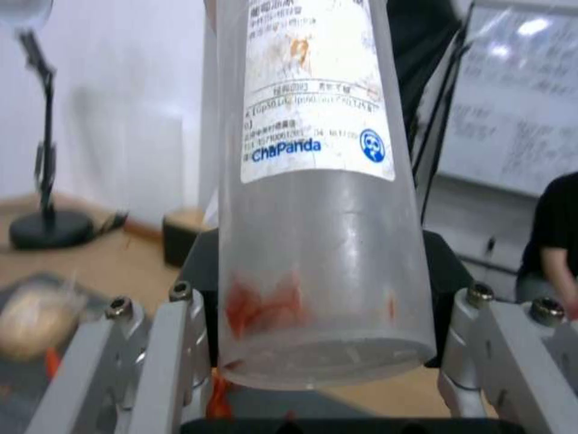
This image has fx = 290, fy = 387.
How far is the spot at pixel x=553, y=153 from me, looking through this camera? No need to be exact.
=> It's about 2.0 m away.
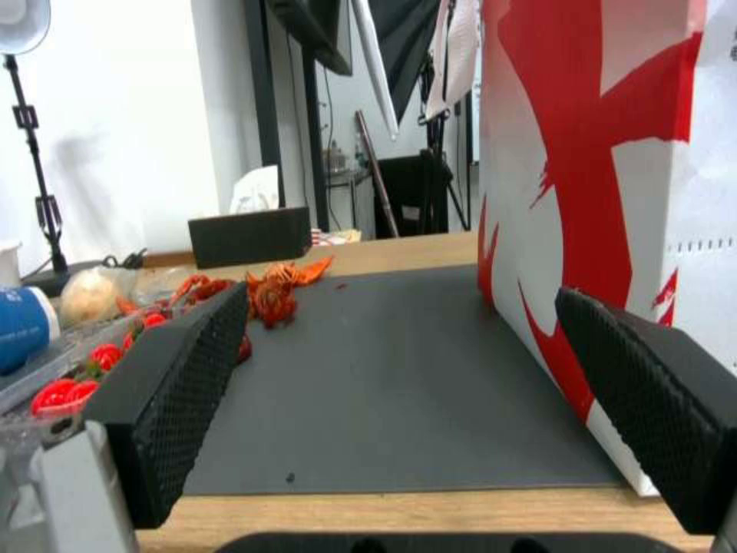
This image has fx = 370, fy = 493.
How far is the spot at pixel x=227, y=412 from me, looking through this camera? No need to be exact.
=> It's about 0.3 m away.
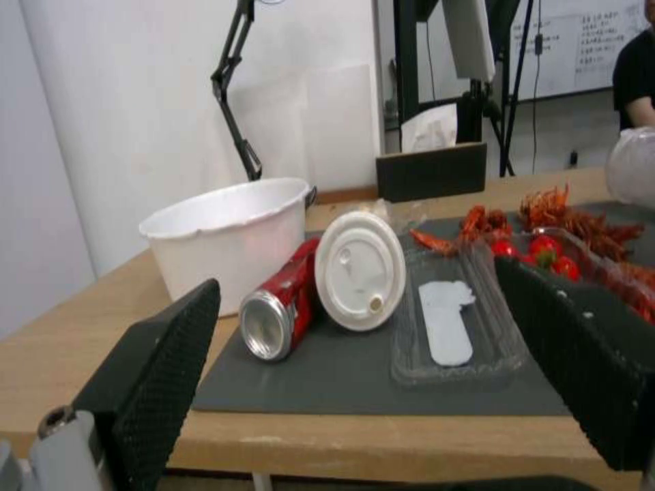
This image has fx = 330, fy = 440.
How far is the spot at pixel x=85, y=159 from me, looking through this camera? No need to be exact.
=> It's about 1.0 m away.
